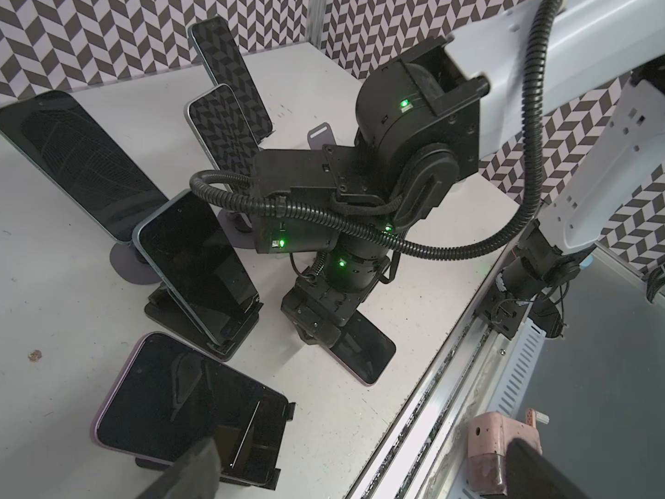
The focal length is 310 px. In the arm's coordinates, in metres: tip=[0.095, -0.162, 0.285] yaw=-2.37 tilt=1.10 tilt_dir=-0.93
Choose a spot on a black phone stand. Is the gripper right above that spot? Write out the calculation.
Black phone stand: at (163, 310)
Going straight down, the gripper lands at: (286, 497)
Error right in the picture ≈ -0.164 m
Error up in the picture ≈ 0.170 m
Picture right, in the arm's axes = (cos(yaw), sin(yaw)) = (cos(-2.37), sin(-2.37)) = (-0.717, -0.697)
Picture up, in the arm's axes = (-sin(yaw), cos(yaw)) = (0.697, -0.717)
Move = error right · picture right + error up · picture up = -0.164 · (-0.717, -0.697) + 0.170 · (0.697, -0.717) = (0.236, -0.008) m
Target = tip + move = (0.095, -0.162) + (0.236, -0.008) = (0.331, -0.170) m
Length of the move = √(0.236² + (-0.008)²) = 0.236 m
Lined up (within 0.02 m)? 0.236 ≥ 0.02, so no
